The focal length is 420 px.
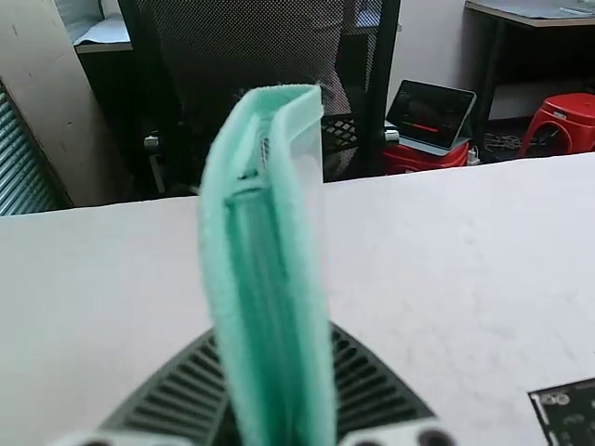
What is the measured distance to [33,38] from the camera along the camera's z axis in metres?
1.071

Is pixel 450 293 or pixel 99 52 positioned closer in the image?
pixel 450 293

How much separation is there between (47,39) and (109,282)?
106.4cm

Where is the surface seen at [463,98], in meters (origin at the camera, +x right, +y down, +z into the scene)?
(0.569, -0.434, 1.458)

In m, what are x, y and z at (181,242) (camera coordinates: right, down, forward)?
(-0.126, 0.020, 0.450)

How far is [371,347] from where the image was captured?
31.7cm

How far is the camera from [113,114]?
5.148ft

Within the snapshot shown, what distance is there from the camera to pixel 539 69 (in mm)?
2125

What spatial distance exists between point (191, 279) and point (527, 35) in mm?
2229

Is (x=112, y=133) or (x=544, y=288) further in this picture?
(x=112, y=133)

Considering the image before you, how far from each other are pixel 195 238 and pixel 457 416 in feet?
0.982

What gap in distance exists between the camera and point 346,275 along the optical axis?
0.388m

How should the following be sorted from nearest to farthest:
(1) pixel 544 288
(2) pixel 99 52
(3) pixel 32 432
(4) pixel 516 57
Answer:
(3) pixel 32 432 → (1) pixel 544 288 → (2) pixel 99 52 → (4) pixel 516 57

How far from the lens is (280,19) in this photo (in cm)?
69.6

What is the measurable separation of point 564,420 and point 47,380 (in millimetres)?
357

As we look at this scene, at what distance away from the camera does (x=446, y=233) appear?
1.423ft

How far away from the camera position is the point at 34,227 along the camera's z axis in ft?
1.627
